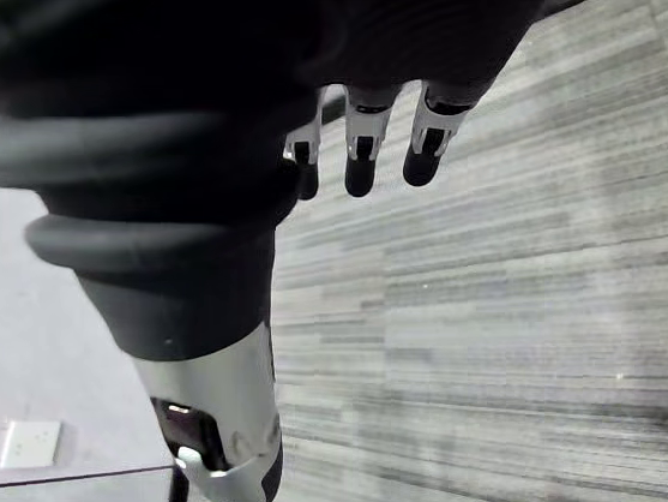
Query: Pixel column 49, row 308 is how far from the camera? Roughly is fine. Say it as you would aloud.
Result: twenty-nine inches
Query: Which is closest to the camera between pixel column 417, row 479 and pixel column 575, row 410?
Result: pixel column 575, row 410
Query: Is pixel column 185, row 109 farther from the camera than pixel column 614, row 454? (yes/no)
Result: no
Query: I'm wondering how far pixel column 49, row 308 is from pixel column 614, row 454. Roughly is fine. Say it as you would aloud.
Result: forty inches
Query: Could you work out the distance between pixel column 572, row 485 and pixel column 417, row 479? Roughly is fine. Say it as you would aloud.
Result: nine inches
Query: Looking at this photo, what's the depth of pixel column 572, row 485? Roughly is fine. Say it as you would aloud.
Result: twenty inches
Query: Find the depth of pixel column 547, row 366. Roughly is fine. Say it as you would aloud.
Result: twenty-two inches
